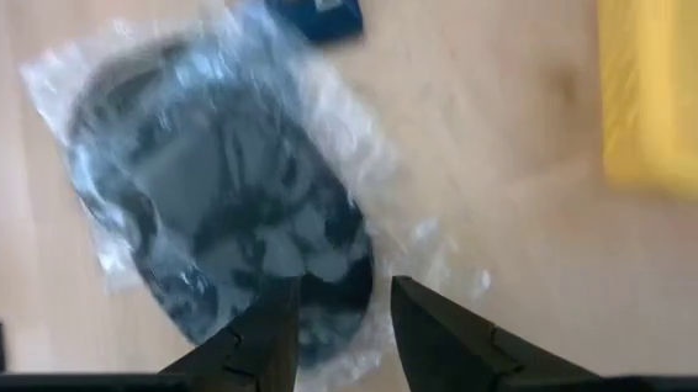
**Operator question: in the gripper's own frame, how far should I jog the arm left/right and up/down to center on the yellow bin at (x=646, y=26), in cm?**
Go 7.0 cm right and 6.6 cm up.

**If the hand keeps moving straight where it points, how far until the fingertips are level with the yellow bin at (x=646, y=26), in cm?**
Approx. 0.8 cm.

